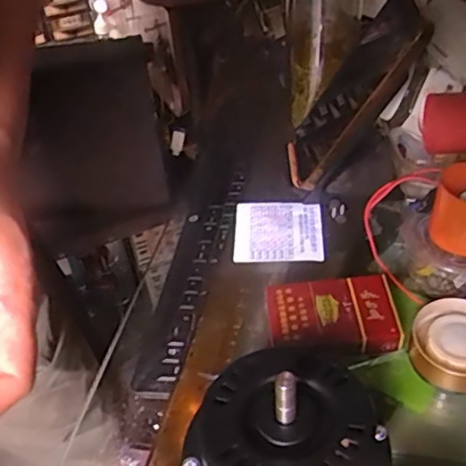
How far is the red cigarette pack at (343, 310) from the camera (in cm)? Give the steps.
Edges: (269, 324), (398, 313)
Real size ≈ 8.9 cm
Size in pixels = √((398 − 269)² + (324 − 313)²) = 129 px
Focal length ≈ 600 px
Distance = focal length × real size ÷ size in pixels = 600 × 8.9 ÷ 129 = 41.4 cm
